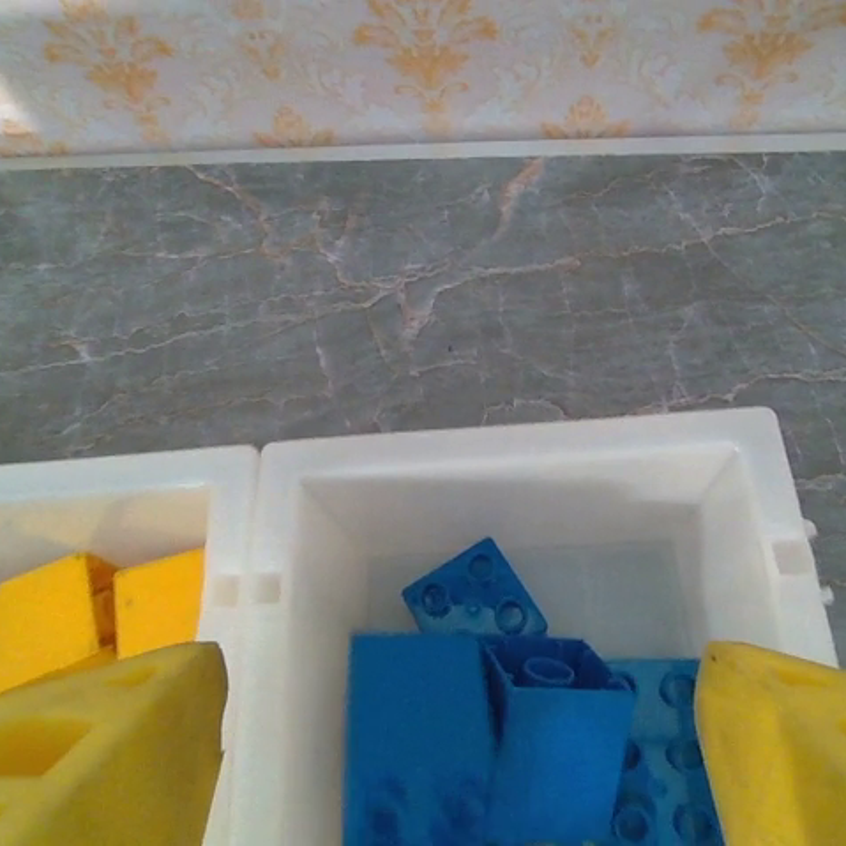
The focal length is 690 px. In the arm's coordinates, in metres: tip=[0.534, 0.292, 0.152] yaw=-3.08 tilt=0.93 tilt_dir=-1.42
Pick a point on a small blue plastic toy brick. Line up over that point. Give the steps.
Small blue plastic toy brick: pixel (421, 732)
Where the gripper would land: (504, 712)
Error right in the image ~ -0.020 m
Error up in the image ~ -0.004 m
Image right, in the arm's axes = (cos(yaw), sin(yaw)) = (cos(-3.08), sin(-3.08)) = (-0.998, -0.062)
Image up, in the arm's axes = (-sin(yaw), cos(yaw)) = (0.062, -0.998)
Move = error right * image right + error up * image up = -0.020 * (-0.998, -0.062) + (-0.004) * (0.062, -0.998) = (0.020, 0.005) m
New position = tip + move = (0.534, 0.292) + (0.020, 0.005) = (0.554, 0.297) m
Length of the move = sqrt(0.020**2 + 0.005**2) = 0.021 m
Lined up before moving (within 0.02 m)? 0.021 >= 0.02, so no
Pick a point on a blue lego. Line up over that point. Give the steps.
Blue lego: pixel (562, 705)
Where the gripper would land: (504, 712)
Error right in the image ~ 0.013 m
Error up in the image ~ 0.001 m
Image right, in the arm's axes = (cos(yaw), sin(yaw)) = (cos(-3.08), sin(-3.08)) = (-0.998, -0.062)
Image up, in the arm's axes = (-sin(yaw), cos(yaw)) = (0.062, -0.998)
Move = error right * image right + error up * image up = 0.013 * (-0.998, -0.062) + 0.001 * (0.062, -0.998) = (-0.013, -0.002) m
New position = tip + move = (0.534, 0.292) + (-0.013, -0.002) = (0.521, 0.290) m
Length of the move = sqrt((-0.013)**2 + (-0.002)**2) = 0.013 m
Lined up before moving (within 0.02 m)? 0.013 < 0.02, so yes
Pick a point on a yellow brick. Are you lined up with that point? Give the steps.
Yellow brick: pixel (43, 624)
Where the gripper would land: (504, 712)
Error right in the image ~ -0.133 m
Error up in the image ~ 0.025 m
Image right, in the arm's axes = (cos(yaw), sin(yaw)) = (cos(-3.08), sin(-3.08)) = (-0.998, -0.062)
Image up, in the arm's axes = (-sin(yaw), cos(yaw)) = (0.062, -0.998)
Move = error right * image right + error up * image up = -0.133 * (-0.998, -0.062) + 0.025 * (0.062, -0.998) = (0.134, -0.017) m
New position = tip + move = (0.534, 0.292) + (0.134, -0.017) = (0.668, 0.275) m
Length of the move = sqrt(0.134**2 + (-0.017)**2) = 0.135 m
Lined up (within 0.02 m)? 0.135 >= 0.02, so no
